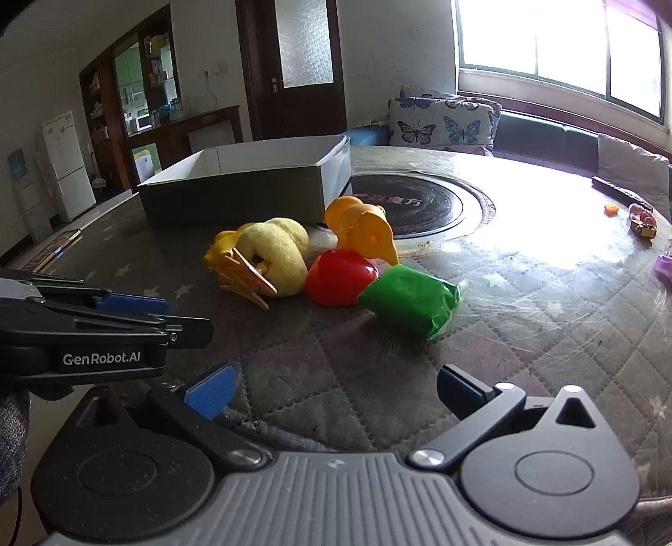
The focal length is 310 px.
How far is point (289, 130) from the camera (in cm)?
238.1
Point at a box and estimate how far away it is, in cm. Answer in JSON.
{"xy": [234, 185], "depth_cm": 33.8}
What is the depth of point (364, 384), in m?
0.180
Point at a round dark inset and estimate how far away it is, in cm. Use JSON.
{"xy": [418, 207], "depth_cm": 39.0}
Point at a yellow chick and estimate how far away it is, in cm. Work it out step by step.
Position in the image: (276, 245)
Edges: (257, 223), (305, 278)
Apparent size = √((305 − 257)² + (278 − 223)²) = 73 px
Real size ≈ 5.8 cm
Depth = focal length × real size / apparent size = 310 × 5.8 / 73 = 24.6 cm
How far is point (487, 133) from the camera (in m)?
1.400
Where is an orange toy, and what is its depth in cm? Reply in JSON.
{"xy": [360, 226], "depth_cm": 24.2}
